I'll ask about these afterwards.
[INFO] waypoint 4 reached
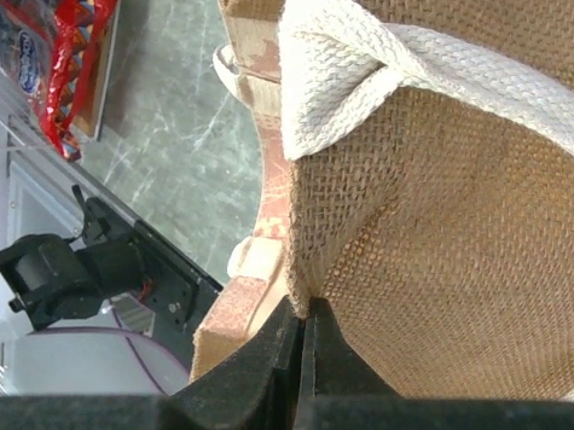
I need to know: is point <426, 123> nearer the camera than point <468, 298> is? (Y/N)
Y
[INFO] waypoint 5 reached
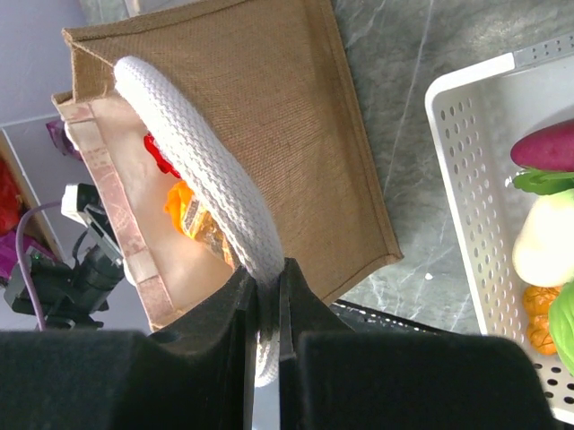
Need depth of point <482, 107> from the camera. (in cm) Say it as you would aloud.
thirty-four centimetres
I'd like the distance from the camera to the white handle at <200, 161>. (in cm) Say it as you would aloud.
eleven centimetres
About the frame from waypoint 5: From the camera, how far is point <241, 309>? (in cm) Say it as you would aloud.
nine centimetres
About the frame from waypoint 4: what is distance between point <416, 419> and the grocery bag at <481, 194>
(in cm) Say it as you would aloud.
thirteen centimetres
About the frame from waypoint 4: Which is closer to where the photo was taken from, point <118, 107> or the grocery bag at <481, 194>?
the grocery bag at <481, 194>
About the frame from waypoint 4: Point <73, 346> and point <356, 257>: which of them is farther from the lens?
point <73, 346>
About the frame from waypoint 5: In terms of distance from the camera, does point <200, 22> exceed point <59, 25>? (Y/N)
N
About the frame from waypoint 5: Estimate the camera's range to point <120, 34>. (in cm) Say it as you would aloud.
twenty-nine centimetres
